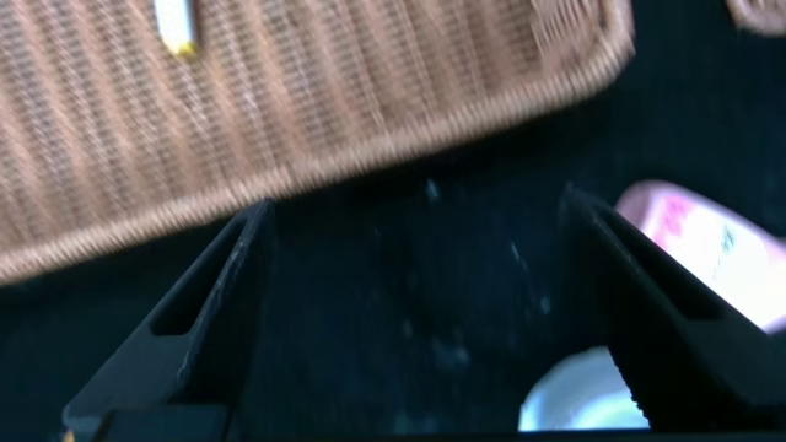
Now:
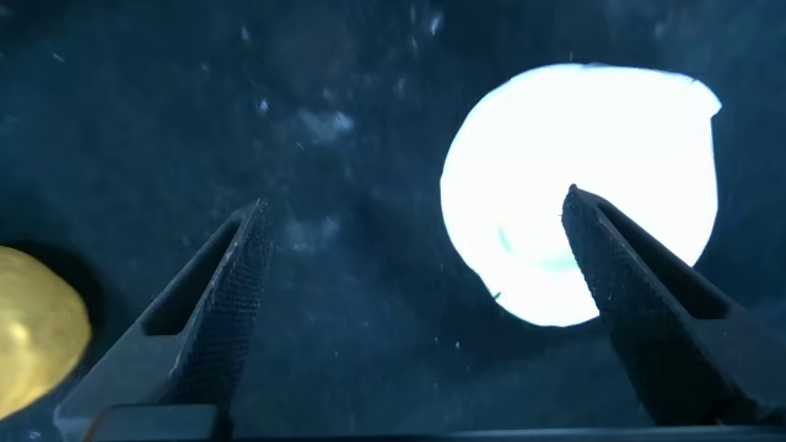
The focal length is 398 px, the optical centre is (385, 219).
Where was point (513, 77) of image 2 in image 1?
[592, 352]
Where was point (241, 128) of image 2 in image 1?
[387, 341]
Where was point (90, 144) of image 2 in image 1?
[273, 325]
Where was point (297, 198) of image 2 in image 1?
[412, 400]
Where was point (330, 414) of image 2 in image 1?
out of view
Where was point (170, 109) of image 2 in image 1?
[340, 316]
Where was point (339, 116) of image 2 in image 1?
[460, 349]
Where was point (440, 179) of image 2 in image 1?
[522, 411]
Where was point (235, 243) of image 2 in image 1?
on the gripper
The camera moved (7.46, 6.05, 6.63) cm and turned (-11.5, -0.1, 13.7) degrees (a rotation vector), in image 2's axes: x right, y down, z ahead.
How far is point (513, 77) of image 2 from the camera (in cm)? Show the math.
Match in image 1: (592, 352)
Lens distortion: small
Corrected for the turn = (592, 352) rotated by (11.5, 0.1, -13.7) degrees = (602, 218)
Shift in y = 218 - 77 = 141 px
Pixels from centre = 218 - 219 = -1 px
Depth = (focal length * move down - pixels from centre * move ahead) / shift = (398 * 6.05 - (-1) * 6.63) / 141 = (2407.9 - (-6.63)) / 141 = 2414.53 / 141 = 17.1 cm
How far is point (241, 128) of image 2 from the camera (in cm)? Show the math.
Match in image 1: (387, 341)
Lens distortion: small
Corrected for the turn = (387, 341) rotated by (11.5, 0.1, -13.7) degrees = (406, 255)
Shift in x = 406 - 241 = 165 px
Pixels from centre = 406 - 385 = 21 px
Depth = (focal length * move right - pixels from centre * move ahead) / shift = (398 * 7.46 - 21 * 6.63) / 165 = (2969.08 - 139.23) / 165 = 2829.85 / 165 = 17.2 cm
